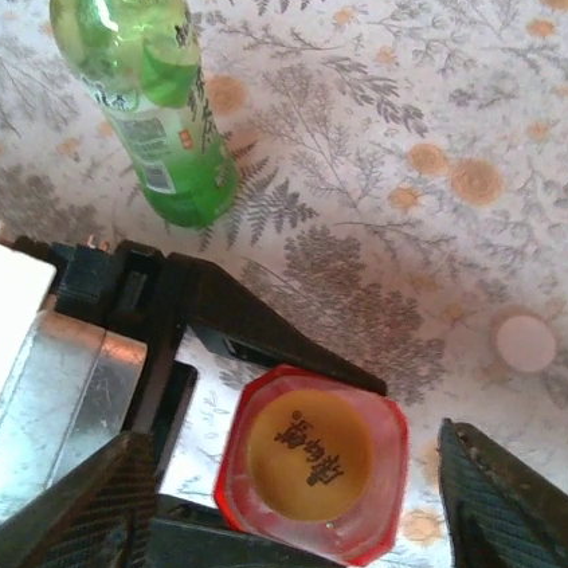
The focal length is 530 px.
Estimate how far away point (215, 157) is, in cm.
34.1
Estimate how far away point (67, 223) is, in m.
0.40
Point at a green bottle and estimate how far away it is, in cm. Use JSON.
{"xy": [120, 16], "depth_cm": 22.7}
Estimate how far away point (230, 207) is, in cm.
39.0
